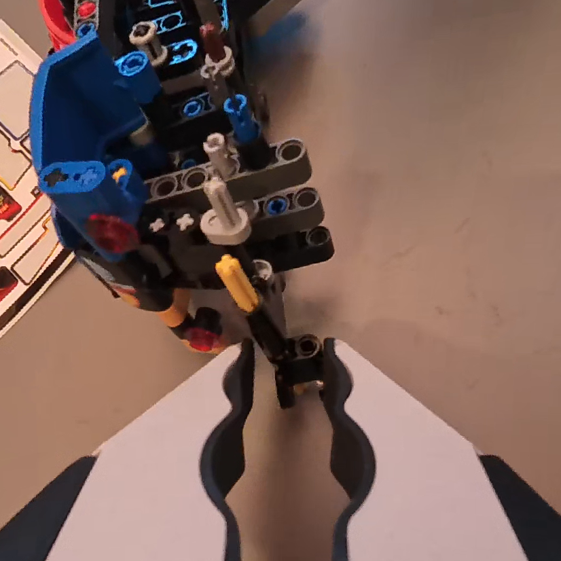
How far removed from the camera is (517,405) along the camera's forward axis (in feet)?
0.53

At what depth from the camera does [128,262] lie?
0.14 m

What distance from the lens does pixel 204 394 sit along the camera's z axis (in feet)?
0.35

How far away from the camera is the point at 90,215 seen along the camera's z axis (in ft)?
0.39

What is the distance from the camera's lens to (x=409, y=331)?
0.579ft

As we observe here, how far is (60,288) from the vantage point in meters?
0.20

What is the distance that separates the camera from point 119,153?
155 millimetres

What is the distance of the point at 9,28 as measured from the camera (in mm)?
254

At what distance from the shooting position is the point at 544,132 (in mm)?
198
